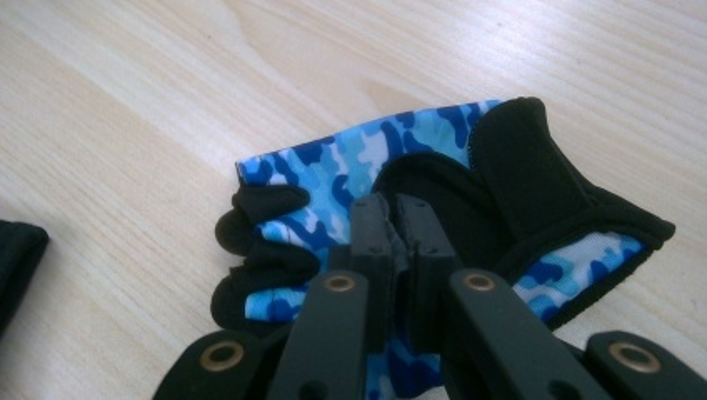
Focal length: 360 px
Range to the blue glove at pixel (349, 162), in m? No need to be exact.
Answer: About 0.10 metres.
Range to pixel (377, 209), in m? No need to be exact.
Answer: About 0.09 metres.
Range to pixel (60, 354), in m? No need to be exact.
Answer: About 0.10 metres.
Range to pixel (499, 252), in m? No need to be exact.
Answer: About 0.09 metres.
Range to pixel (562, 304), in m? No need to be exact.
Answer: About 0.08 metres.
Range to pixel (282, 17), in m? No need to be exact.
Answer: About 0.16 metres.
